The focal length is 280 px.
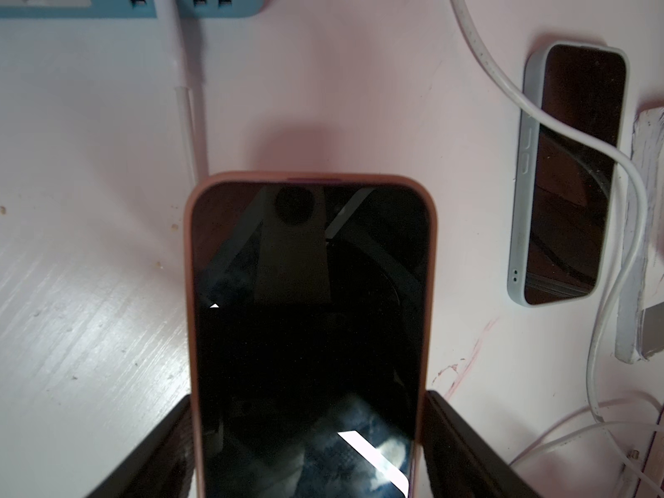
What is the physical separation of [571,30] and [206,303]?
257 mm

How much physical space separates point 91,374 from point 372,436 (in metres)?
0.121

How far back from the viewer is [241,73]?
0.120 metres

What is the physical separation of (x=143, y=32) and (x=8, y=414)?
0.514ft

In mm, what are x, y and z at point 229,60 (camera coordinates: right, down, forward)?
(-45, -77, 117)

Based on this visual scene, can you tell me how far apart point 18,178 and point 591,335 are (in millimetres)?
362

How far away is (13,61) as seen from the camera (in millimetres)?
91

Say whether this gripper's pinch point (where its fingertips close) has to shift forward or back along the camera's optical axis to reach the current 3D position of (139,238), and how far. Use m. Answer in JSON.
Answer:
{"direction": "forward", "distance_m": 0.018}

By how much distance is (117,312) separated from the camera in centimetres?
11.5

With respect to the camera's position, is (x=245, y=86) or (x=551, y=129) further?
(x=551, y=129)

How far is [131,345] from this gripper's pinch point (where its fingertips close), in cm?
8.6

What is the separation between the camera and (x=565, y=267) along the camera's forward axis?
0.655 ft

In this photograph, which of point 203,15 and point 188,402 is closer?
point 188,402

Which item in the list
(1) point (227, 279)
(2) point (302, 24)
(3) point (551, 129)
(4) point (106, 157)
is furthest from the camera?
(3) point (551, 129)

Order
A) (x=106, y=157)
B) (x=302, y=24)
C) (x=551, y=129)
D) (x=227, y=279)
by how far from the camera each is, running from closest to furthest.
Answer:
(x=227, y=279), (x=106, y=157), (x=302, y=24), (x=551, y=129)

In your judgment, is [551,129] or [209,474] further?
[551,129]

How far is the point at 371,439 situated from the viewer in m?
0.088

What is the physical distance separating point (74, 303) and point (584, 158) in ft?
0.953

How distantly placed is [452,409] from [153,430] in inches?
3.34

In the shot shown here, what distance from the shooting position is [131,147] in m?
0.108

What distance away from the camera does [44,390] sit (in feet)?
0.358

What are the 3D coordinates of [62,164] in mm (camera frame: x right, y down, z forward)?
(-106, -31, 101)

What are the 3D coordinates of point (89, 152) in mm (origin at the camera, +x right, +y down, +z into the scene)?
(-97, -36, 103)

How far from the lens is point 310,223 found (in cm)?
7.9

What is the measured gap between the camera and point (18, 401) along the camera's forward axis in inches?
4.18

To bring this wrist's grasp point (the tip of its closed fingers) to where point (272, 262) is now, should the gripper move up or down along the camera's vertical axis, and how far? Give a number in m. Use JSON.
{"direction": "up", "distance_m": 0.046}

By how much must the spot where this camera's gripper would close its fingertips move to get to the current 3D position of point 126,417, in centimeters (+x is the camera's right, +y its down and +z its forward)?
(-8.7, 2.3, 2.7)
